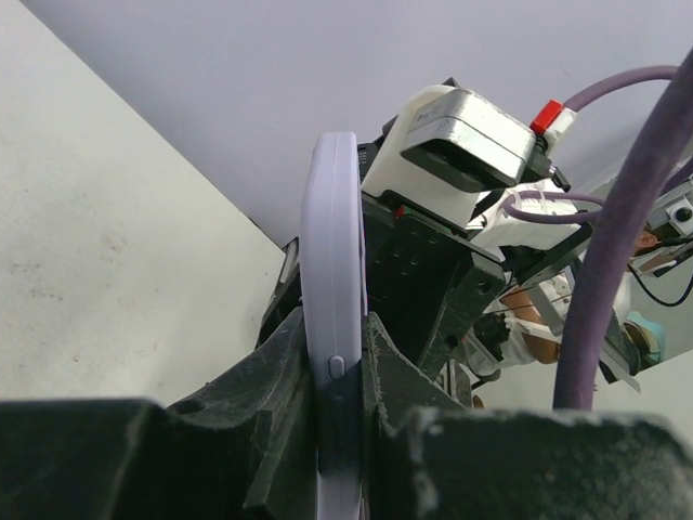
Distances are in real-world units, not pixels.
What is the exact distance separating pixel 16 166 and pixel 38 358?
0.22 m

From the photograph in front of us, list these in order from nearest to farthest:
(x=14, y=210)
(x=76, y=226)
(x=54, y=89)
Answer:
(x=14, y=210) < (x=76, y=226) < (x=54, y=89)

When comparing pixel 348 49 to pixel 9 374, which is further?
pixel 348 49

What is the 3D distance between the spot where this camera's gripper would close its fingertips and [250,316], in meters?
0.54

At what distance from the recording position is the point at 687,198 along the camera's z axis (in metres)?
0.74

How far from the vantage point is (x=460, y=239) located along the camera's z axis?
22.8 centimetres

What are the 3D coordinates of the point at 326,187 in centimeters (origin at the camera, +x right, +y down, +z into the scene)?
(-0.4, -1.6, 10.2)

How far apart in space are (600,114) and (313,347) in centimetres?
84.7

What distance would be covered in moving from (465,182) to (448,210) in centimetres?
2.3

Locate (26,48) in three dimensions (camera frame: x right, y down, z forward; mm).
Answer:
(-412, -272, 607)

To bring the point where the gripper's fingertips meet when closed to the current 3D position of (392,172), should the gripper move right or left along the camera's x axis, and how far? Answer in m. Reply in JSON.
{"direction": "right", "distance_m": 0.024}

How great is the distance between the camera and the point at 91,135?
612mm

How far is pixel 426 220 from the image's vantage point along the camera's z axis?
0.22 metres

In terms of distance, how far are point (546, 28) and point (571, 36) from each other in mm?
42

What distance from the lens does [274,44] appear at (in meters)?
0.71

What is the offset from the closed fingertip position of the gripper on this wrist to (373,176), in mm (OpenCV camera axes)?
(15, -58, 72)

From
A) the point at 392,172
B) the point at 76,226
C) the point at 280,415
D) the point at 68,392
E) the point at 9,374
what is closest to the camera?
the point at 280,415

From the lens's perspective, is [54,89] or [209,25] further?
[209,25]

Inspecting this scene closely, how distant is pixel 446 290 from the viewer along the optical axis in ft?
0.74

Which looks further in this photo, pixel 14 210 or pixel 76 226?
pixel 76 226

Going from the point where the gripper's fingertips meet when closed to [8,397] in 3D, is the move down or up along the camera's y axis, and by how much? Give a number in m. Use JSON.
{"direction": "down", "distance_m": 0.091}

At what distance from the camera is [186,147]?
2.608 feet

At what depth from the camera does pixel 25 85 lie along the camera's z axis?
569mm

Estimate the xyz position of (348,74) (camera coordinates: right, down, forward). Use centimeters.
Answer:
(0.3, -28.7, 72.5)

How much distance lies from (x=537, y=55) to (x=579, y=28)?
2.72 inches

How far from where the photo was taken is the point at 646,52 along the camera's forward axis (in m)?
0.72

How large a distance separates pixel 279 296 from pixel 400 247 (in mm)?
68
